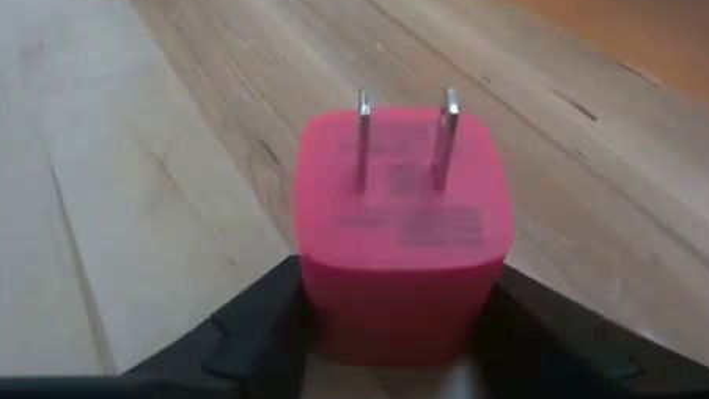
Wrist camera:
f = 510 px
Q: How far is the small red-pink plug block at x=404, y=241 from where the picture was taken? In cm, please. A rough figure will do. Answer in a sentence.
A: Measured from the camera, the small red-pink plug block at x=404, y=241 is 8 cm away.
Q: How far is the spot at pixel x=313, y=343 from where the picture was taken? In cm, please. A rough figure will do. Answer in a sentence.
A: Measured from the camera, the spot at pixel x=313, y=343 is 10 cm away.
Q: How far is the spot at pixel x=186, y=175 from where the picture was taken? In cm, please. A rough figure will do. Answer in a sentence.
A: Measured from the camera, the spot at pixel x=186, y=175 is 14 cm away.
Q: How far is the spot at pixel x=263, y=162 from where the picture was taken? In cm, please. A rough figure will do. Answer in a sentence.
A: Measured from the camera, the spot at pixel x=263, y=162 is 14 cm away.
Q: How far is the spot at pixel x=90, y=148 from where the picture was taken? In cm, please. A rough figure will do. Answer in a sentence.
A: Measured from the camera, the spot at pixel x=90, y=148 is 15 cm away.
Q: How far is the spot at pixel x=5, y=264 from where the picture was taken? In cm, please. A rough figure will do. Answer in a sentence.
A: Measured from the camera, the spot at pixel x=5, y=264 is 12 cm away.
